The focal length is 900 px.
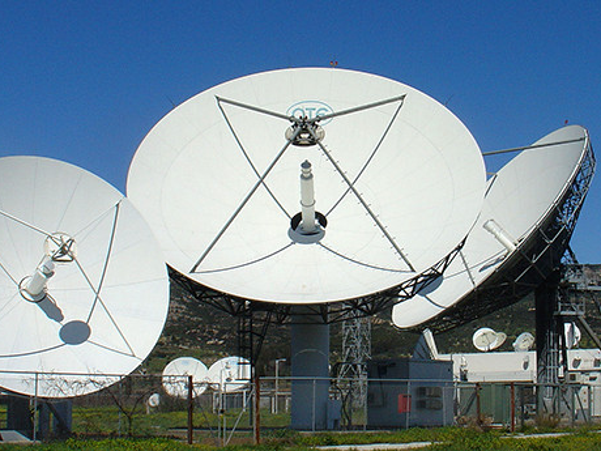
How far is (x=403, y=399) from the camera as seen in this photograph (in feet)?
120

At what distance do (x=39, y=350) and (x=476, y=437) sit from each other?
13.8 metres

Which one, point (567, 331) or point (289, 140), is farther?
point (567, 331)

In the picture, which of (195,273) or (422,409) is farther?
(422,409)

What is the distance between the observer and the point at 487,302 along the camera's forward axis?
41.5 m

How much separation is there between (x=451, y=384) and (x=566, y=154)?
1098 centimetres

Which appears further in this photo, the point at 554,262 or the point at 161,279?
the point at 554,262

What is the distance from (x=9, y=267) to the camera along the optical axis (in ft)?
93.8

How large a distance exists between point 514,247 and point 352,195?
752cm

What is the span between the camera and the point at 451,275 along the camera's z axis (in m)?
42.6

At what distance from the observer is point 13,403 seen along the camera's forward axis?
3029cm

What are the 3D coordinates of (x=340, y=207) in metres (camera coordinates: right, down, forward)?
(1.53, -0.70, 34.49)

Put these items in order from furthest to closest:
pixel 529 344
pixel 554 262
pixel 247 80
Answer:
1. pixel 529 344
2. pixel 554 262
3. pixel 247 80

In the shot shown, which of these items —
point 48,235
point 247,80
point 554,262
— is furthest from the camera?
point 554,262

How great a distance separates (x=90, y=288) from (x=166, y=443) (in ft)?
24.8

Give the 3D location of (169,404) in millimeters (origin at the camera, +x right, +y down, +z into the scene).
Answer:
(-8992, 12255, 61343)

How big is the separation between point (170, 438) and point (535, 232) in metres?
17.7

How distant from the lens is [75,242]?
95.9 ft

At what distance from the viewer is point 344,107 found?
35427 millimetres

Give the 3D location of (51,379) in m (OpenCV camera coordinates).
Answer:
(-7.47, 4.63, 26.86)

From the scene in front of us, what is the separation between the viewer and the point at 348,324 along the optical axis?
7611 centimetres

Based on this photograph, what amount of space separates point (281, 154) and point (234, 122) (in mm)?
3341

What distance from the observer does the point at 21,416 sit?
1201 inches
